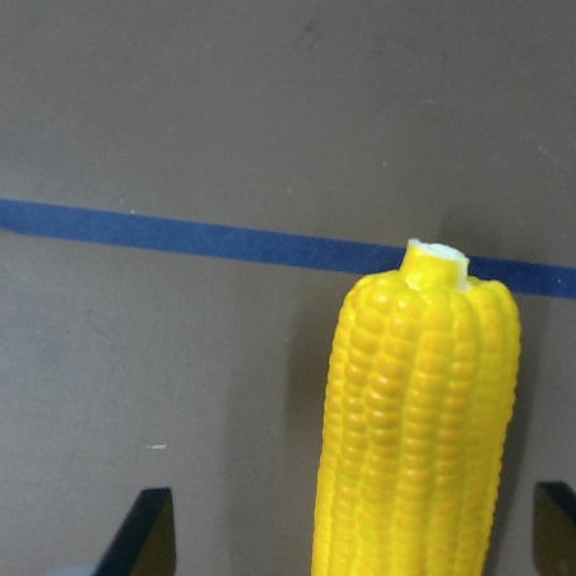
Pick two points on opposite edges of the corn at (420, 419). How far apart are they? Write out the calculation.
True size ~ 4.7 cm
Edge pixels: (325, 410), (505, 428)
Apparent size = sqrt((505 - 325)**2 + (428 - 410)**2) = 181 px
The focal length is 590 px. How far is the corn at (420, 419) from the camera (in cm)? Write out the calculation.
Depth = focal length * true size / apparent size = 590 * 4.7 / 181 = 15.3 cm
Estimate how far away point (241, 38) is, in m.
0.173
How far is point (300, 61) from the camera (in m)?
0.174
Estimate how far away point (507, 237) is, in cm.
18.3
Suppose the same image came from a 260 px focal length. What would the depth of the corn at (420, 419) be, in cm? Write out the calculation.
Depth = focal length * true size / apparent size = 260 * 4.7 / 181 = 6.8 cm
